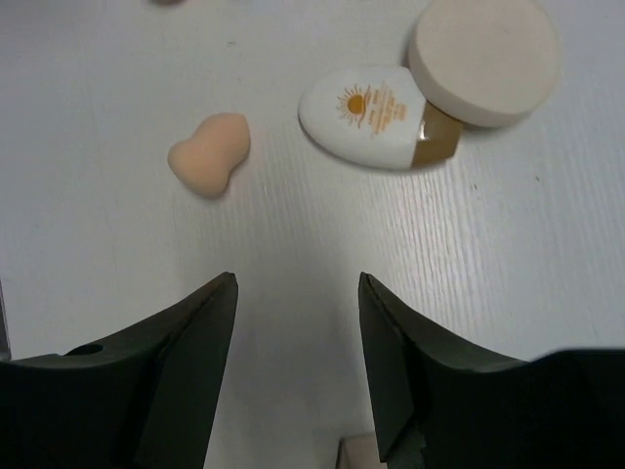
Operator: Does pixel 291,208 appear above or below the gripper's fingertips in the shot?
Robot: In the shot, pixel 291,208 is above the gripper's fingertips.
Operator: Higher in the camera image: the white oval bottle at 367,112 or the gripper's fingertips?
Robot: The white oval bottle at 367,112 is higher in the camera image.
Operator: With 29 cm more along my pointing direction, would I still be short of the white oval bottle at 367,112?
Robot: Nope
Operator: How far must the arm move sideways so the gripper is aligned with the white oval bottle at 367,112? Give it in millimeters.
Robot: For the white oval bottle at 367,112: 38 mm right.
